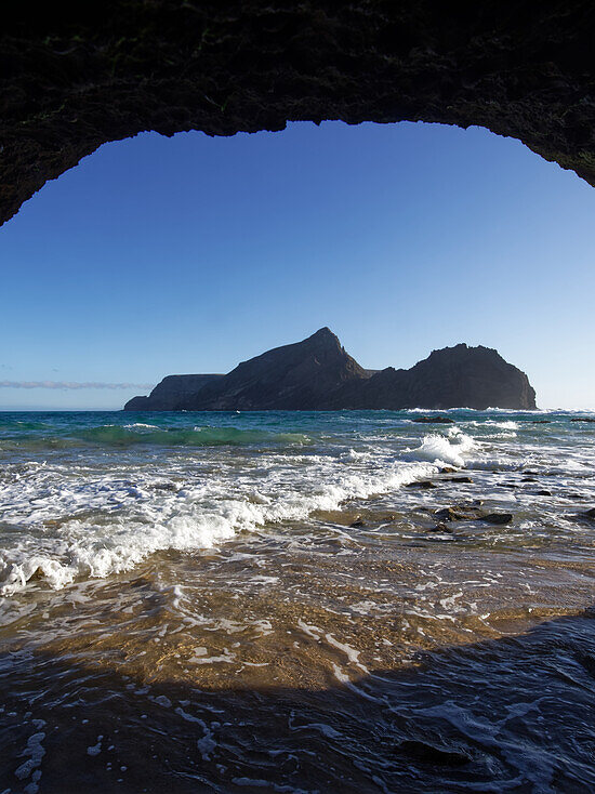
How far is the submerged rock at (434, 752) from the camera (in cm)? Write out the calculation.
Opposite edges: (398, 744), (469, 763)
Physical size ≈ 37.1 cm
Size in pixels = √((469 - 398)² + (763 - 744)²) = 73 px
Focal length ≈ 490 px
Distance from the camera = focal length × physical size / size in pixels = 490 × 37.1 / 73 = 249.0 cm
